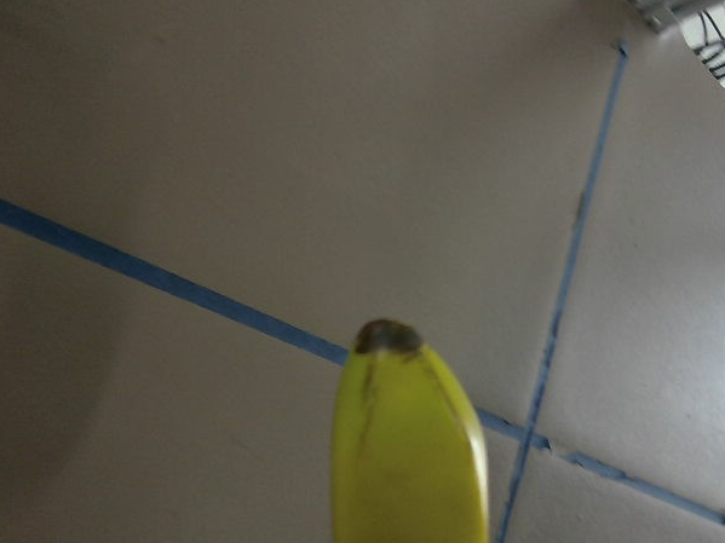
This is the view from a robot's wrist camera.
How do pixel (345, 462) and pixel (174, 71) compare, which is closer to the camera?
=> pixel (345, 462)
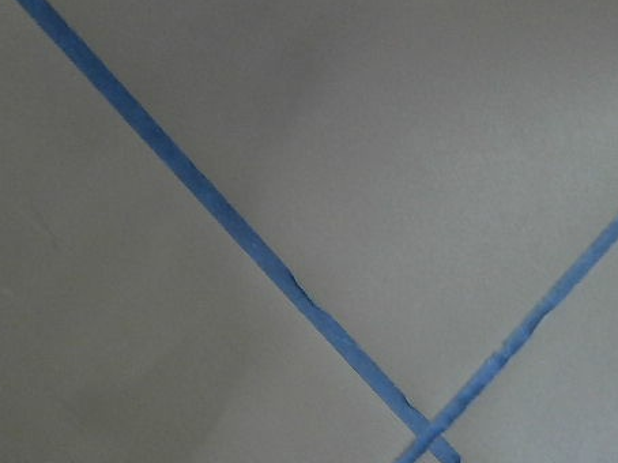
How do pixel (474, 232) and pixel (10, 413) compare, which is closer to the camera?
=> pixel (10, 413)
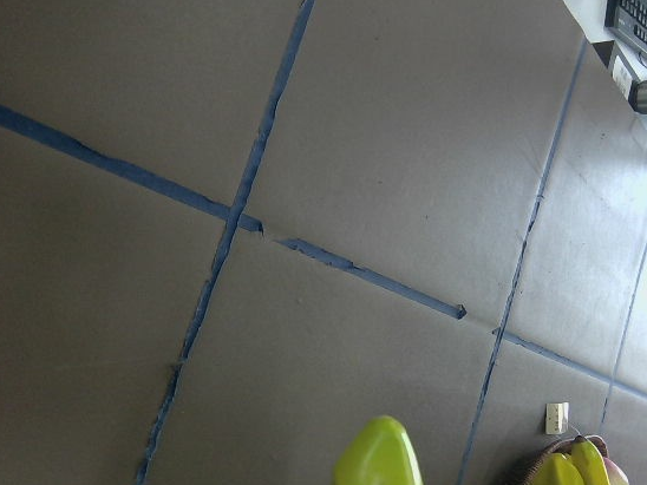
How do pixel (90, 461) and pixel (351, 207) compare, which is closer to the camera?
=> pixel (90, 461)
